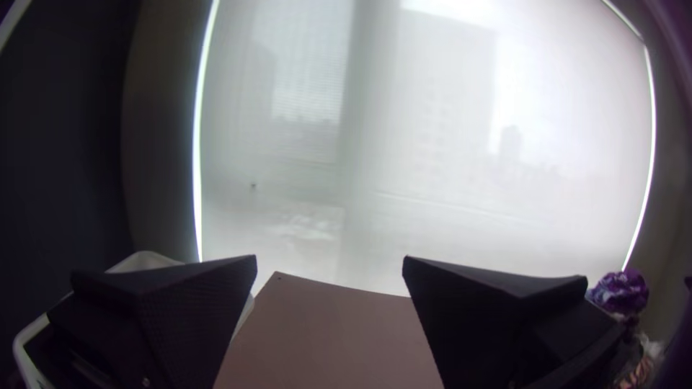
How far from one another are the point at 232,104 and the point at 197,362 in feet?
2.430

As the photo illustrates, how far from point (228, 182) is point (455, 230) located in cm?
68.8

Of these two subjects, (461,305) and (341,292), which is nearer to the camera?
(461,305)

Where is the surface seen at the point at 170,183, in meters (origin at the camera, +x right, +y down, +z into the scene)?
(-0.597, -0.061, 0.804)

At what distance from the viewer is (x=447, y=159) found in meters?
0.585

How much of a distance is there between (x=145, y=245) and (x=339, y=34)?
119.1 centimetres

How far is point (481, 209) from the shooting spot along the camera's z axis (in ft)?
1.945

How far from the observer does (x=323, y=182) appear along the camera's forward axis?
0.668m

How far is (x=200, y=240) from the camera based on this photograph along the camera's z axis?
2.733ft

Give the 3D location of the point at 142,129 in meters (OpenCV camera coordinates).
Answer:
(-0.773, -0.291, 0.791)

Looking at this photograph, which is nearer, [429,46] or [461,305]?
[461,305]

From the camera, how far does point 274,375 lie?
1.049ft

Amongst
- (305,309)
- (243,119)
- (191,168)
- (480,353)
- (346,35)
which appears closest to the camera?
(480,353)

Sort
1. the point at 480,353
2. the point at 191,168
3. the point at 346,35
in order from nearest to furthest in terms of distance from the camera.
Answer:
the point at 480,353 < the point at 346,35 < the point at 191,168

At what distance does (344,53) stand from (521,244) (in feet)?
2.481

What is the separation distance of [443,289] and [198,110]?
0.846 meters

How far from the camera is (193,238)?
2.753 ft

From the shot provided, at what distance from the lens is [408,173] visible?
24.26 inches

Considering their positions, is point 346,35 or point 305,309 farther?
point 346,35

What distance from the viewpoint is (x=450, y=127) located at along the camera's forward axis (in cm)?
56.2

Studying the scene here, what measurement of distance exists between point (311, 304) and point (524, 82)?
2.647 feet

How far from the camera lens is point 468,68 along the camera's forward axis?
1.665ft

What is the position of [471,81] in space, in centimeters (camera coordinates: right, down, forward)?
(37.0, -30.6, 51.6)
